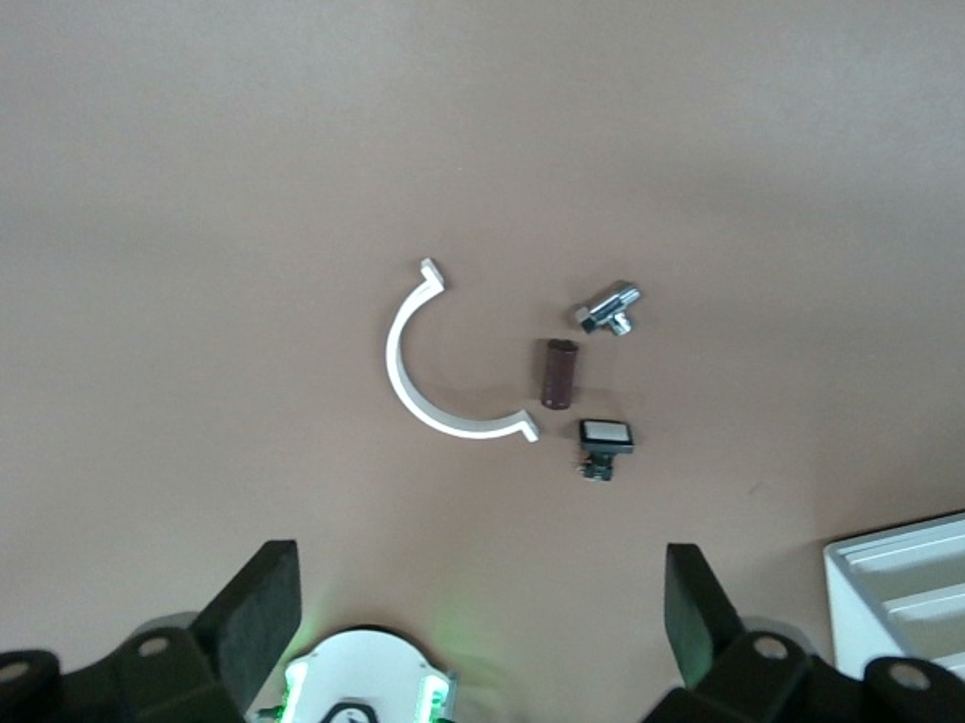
hand lateral shift for the white curved clip:
7 mm right
fingertips to the little metal fitting seen at 604,312:
413 mm
the white curved clip forward separation from fingertips along the gripper's pointing direction:
433 mm
